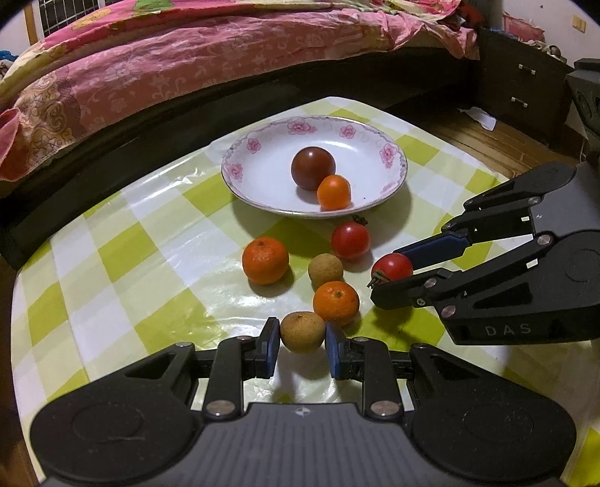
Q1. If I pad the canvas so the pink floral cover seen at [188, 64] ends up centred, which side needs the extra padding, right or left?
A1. Left.

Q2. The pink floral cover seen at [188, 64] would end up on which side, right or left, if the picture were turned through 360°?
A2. Left.

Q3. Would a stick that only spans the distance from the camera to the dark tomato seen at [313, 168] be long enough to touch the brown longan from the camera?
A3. Yes.

